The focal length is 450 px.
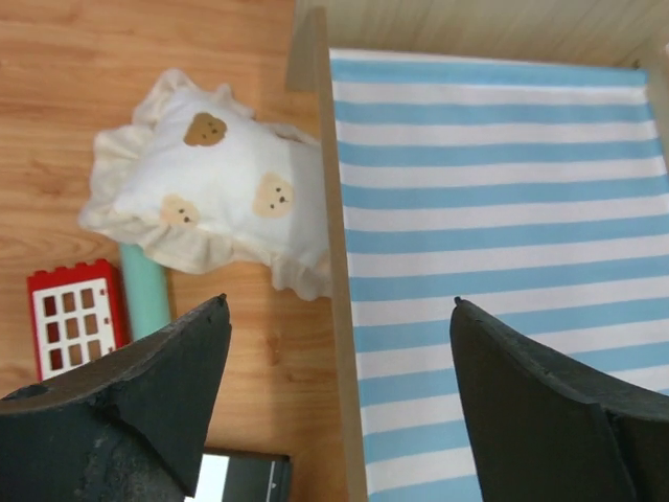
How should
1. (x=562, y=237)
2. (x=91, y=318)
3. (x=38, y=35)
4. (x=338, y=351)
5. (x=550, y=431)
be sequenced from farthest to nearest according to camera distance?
(x=38, y=35) > (x=562, y=237) > (x=91, y=318) > (x=338, y=351) > (x=550, y=431)

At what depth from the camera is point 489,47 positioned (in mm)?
445

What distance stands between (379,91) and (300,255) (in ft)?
0.53

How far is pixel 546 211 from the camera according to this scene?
410 millimetres

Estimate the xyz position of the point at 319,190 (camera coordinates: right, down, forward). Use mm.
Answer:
(-13, -54, 406)

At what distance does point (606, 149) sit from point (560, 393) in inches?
17.35

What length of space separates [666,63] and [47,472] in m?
0.58

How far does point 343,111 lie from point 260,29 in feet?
0.65

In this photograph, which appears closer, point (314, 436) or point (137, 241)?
point (137, 241)

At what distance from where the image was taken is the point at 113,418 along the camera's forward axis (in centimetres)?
7.5

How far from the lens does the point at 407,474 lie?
12.79 inches

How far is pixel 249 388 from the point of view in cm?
40.8

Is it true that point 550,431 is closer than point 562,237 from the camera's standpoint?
Yes

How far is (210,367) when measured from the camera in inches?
5.18

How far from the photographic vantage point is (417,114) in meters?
0.41

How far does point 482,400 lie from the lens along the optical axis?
11.6 cm

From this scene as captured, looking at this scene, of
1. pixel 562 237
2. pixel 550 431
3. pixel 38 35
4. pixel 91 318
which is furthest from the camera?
pixel 38 35

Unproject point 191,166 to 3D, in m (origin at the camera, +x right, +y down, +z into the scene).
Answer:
(-0.119, -0.070, 0.380)

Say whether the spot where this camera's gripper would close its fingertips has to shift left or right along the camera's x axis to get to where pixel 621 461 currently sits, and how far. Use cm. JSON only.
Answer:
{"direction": "right", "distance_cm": 3.7}

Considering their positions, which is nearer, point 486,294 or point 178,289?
point 486,294

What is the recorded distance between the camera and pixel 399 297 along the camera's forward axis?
0.37m

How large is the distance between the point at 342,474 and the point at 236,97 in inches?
15.26

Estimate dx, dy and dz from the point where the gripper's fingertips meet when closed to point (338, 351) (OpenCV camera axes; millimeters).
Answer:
(1, 51, 164)

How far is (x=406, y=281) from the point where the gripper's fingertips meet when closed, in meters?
0.23

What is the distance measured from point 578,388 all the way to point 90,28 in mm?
558

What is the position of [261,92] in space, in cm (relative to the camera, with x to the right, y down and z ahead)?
(-7.8, -17.1, 48.9)

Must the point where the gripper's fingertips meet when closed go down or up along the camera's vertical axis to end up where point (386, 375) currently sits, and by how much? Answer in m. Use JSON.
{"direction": "down", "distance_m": 0.077}
